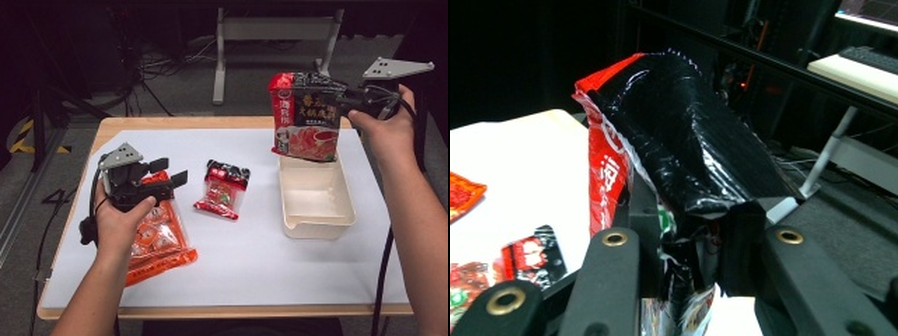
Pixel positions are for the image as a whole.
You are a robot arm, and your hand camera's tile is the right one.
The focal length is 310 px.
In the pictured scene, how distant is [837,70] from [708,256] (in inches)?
45.19

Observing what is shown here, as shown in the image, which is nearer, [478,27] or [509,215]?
[509,215]

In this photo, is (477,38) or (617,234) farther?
(477,38)

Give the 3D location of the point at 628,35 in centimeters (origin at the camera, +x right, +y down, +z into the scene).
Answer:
(-21.6, -62.5, 142.5)

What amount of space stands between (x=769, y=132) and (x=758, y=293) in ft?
5.31

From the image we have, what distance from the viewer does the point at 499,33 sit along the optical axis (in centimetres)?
111.8

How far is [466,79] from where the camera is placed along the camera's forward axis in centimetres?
110.6

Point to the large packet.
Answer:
[676,153]

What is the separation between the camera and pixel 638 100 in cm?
9.9

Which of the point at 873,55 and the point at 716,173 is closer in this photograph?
the point at 716,173

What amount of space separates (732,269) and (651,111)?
51 mm

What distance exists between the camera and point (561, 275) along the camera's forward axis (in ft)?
1.18

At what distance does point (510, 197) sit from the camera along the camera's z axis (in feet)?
1.48

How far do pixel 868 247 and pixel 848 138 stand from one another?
525 mm

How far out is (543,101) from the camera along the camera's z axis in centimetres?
140.9

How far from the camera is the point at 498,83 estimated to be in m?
1.21

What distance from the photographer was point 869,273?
4.459 ft

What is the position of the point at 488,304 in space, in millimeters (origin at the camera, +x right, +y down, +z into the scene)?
(-33, 24, 52)
